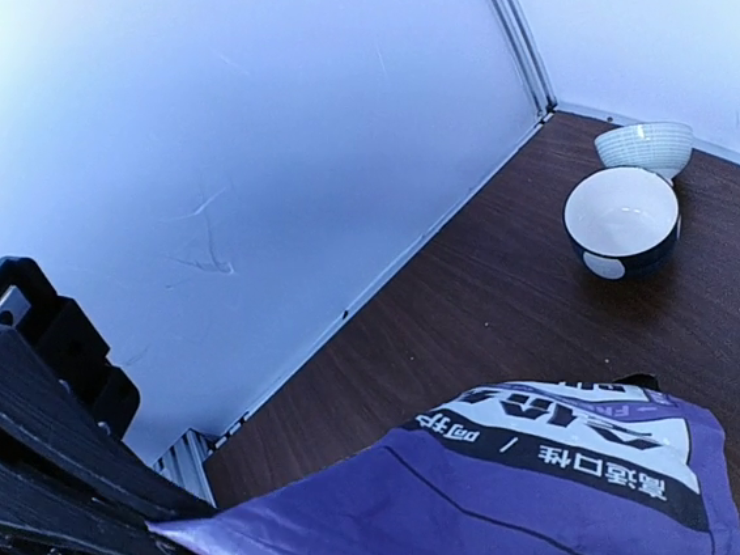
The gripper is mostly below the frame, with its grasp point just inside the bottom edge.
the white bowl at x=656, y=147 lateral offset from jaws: 0.287 metres right
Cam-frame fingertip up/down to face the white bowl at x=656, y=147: up
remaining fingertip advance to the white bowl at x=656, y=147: 0.303 metres
